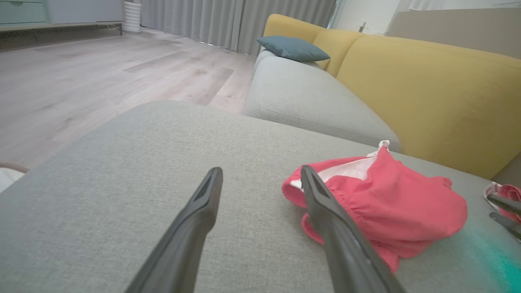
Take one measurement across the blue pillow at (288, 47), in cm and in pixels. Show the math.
Physical size ≈ 64.6 cm
Edges: (258, 39), (329, 58)
Size in pixels = √((329 - 258)² + (58 - 39)²) = 73 px
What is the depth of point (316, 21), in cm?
320.8
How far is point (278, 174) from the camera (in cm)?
28.9
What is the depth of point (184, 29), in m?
3.322
